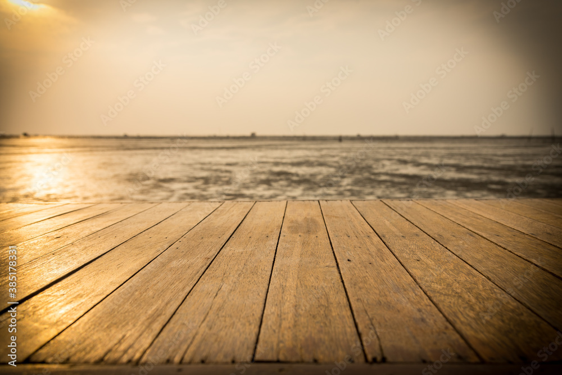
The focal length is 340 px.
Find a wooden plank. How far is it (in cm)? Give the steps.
Pixel: (145, 301)
Edges: (34, 360), (251, 203)
Size in pixels = √((251 - 34)² + (360 - 203)²) = 268 px
Actual size ≈ 55.0 cm
Depth = focal length · actual size / size in pixels = 340 · 55.0 / 268 = 69.8 cm
